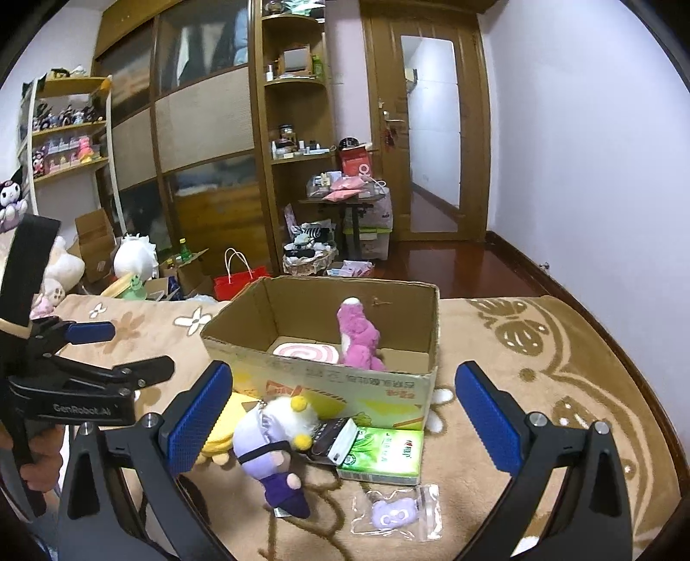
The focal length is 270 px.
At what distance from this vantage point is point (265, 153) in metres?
1.172

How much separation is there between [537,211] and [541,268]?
0.350 m

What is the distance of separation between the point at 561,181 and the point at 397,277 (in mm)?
1139

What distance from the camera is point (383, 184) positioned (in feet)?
5.132

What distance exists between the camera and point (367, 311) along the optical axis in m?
0.346

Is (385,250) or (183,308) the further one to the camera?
(385,250)

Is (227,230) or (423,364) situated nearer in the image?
(423,364)

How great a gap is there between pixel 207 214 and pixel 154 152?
0.551 m

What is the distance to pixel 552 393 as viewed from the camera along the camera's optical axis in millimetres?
240

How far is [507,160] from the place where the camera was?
4.915ft

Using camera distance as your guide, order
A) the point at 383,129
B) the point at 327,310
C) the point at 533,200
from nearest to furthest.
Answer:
the point at 327,310 → the point at 533,200 → the point at 383,129

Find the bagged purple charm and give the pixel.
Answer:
(393, 514)

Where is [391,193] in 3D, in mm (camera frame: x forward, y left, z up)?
(1830, -344, 674)

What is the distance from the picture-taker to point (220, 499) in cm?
18.3

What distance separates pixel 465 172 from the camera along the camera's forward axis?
1724 mm

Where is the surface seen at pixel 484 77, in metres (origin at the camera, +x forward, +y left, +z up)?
(1.320, -1.055, 1.564)

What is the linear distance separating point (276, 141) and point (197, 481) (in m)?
1.447

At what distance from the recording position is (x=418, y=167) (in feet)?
5.870
